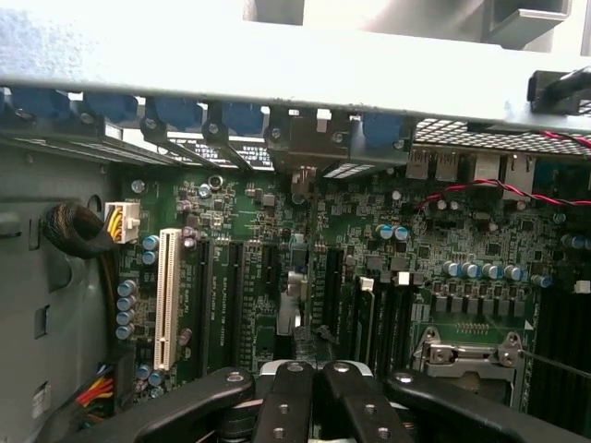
Query: Checking: how far is the surface at column 348, row 333 from my camera right now?
Options: 23.4 centimeters | 11.4 centimeters
Result: 23.4 centimeters
Query: Camera-to-surface at column 187, row 335 range?
Options: 22.9 centimeters | 45.5 centimeters
Result: 22.9 centimeters
Query: At what distance from the camera does the surface at column 367, row 212 appear?
Options: 2.7 centimeters | 5.6 centimeters | 23.1 centimeters | 11.4 centimeters
Result: 23.1 centimeters
Query: Find which of the surface at column 285, row 113 and the surface at column 350, row 177 lies farther from the camera.
Options: the surface at column 285, row 113 | the surface at column 350, row 177
Result: the surface at column 350, row 177
Query: How far does the surface at column 204, row 294 lie from the point of view of this shot?
Options: 48.9 centimeters | 22.9 centimeters
Result: 22.9 centimeters
